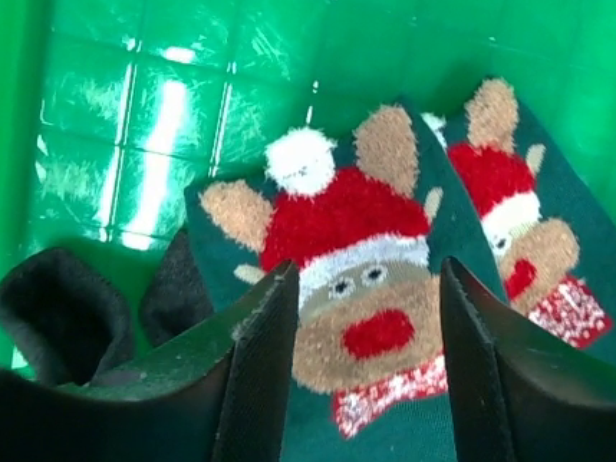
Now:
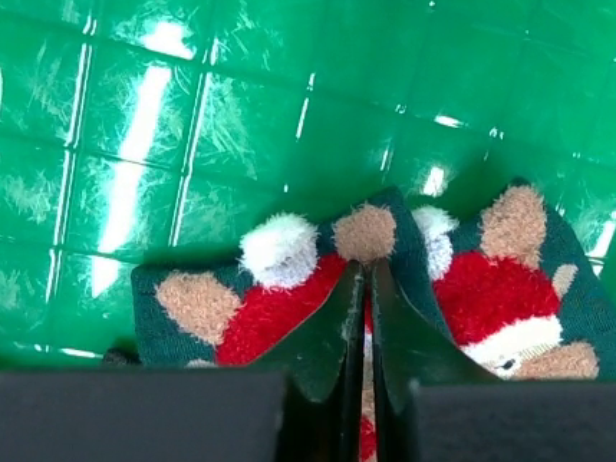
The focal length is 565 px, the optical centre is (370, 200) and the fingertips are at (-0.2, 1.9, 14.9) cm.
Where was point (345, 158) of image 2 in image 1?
[366, 60]
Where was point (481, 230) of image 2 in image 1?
[468, 120]
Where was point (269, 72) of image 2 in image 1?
out of view
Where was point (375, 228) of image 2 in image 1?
[393, 125]
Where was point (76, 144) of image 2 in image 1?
[139, 48]
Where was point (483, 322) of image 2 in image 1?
[478, 204]
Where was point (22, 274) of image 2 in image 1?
[91, 165]
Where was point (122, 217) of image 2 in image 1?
[176, 113]
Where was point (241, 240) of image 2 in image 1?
[266, 149]
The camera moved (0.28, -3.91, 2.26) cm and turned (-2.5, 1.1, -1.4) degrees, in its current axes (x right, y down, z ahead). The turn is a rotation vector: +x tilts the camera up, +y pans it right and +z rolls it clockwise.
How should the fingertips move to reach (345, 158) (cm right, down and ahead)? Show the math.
Same point in image 1: (366, 60)
Lens distortion: small
With the camera's turn undone = (366, 60) rotated by (2.5, -1.1, 1.4) degrees = (359, 33)
Parallax in y = 33 - 158 = -125 px
Pixels from centre = 33 - 200 = -167 px
Depth = (focal length * move down - pixels from centre * move ahead) / parallax = (565 * (-3.91) - (-167) * 2.26) / (-125) = (-2209.15 - (-377.42)) / (-125) = -1831.73 / (-125) = 14.7 cm
Right of the camera = (x - centre x) * depth / focal length = (345 - 370) * 14.7 / 565 = -0.7 cm
Down from the camera = (y - centre y) * depth / focal length = (158 - 200) * 14.7 / 565 = -1.1 cm
From the fingertips = (right, down, depth) - fingertips = (-0.7, -1.1, 14.7) - (-0.2, 1.9, 14.9) = (-0.5, -3.0, -0.2) cm
Between the fingers? no
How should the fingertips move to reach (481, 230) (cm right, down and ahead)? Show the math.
Same point in image 1: (468, 120)
Lens distortion: small
With the camera's turn undone = (468, 120) rotated by (2.5, -1.1, 1.4) degrees = (460, 97)
Parallax in y = 97 - 230 = -133 px
Pixels from centre = 97 - 200 = -103 px
Depth = (focal length * move down - pixels from centre * move ahead) / parallax = (565 * (-3.91) - (-103) * 2.26) / (-133) = (-2209.15 - (-232.78)) / (-133) = -1976.37 / (-133) = 14.9 cm
Right of the camera = (x - centre x) * depth / focal length = (481 - 370) * 14.9 / 565 = 2.9 cm
Down from the camera = (y - centre y) * depth / focal length = (230 - 200) * 14.9 / 565 = 0.8 cm
From the fingertips = (right, down, depth) - fingertips = (2.9, 0.8, 14.9) - (-0.2, 1.9, 14.9) = (3.1, -1.1, 0.0) cm
Between the fingers? maybe
